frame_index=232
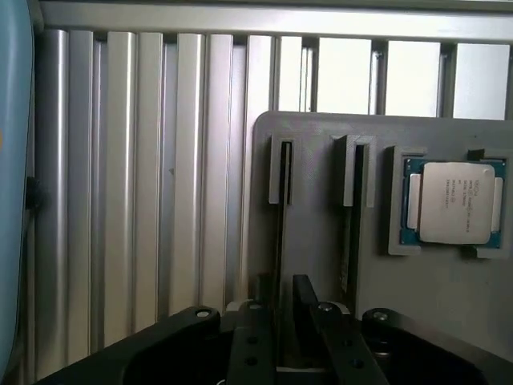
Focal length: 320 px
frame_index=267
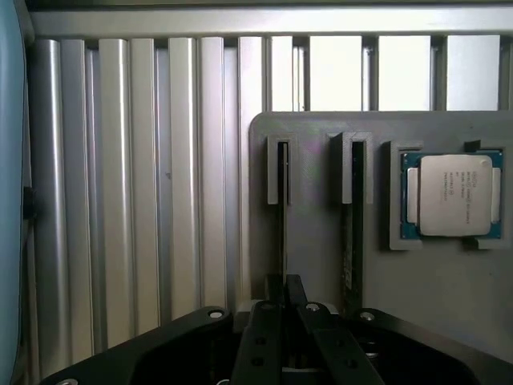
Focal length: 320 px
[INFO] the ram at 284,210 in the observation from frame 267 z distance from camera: 16.4 cm
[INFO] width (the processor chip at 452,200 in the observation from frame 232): 3.8 cm
